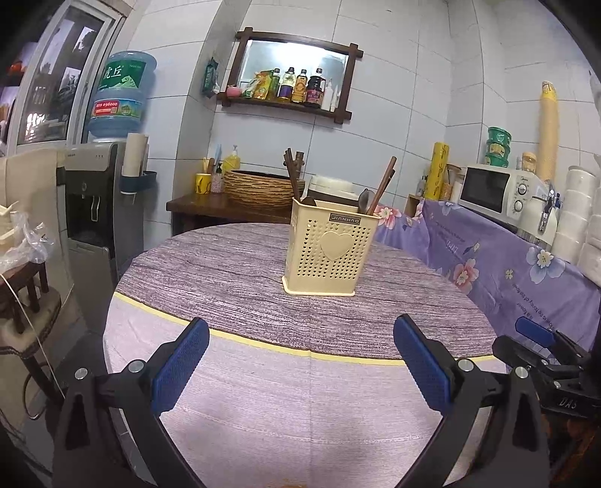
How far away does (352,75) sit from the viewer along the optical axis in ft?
3.444

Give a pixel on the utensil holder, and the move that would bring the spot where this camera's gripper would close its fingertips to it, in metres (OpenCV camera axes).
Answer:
(328,255), offset (0.045, -0.030, 0.241)

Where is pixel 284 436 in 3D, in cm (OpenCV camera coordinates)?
(-1.5, 16.3, 15.6)

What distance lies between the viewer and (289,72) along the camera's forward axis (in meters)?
0.990

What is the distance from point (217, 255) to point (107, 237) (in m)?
0.629

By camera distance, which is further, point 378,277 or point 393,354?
point 378,277

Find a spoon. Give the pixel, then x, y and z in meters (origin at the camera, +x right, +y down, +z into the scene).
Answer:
(364, 200), at (0.115, -0.094, 0.402)

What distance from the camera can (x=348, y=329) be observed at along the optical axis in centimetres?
32.5

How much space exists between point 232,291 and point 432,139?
154.9cm

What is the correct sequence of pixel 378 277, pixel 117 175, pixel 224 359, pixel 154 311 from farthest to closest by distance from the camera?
1. pixel 117 175
2. pixel 378 277
3. pixel 154 311
4. pixel 224 359

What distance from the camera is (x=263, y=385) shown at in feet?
0.682

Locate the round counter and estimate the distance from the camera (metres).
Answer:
(233, 285), 0.371 metres

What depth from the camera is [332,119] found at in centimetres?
117.6

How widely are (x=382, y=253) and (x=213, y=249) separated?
0.489 metres

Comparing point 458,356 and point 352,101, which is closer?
point 458,356

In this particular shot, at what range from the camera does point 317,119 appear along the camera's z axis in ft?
3.844

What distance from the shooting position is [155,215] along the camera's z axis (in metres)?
0.917

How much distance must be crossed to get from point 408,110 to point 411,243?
3.003ft

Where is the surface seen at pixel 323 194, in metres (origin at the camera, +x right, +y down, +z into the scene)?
(0.084, -0.219, 0.861)

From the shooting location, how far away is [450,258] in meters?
0.879
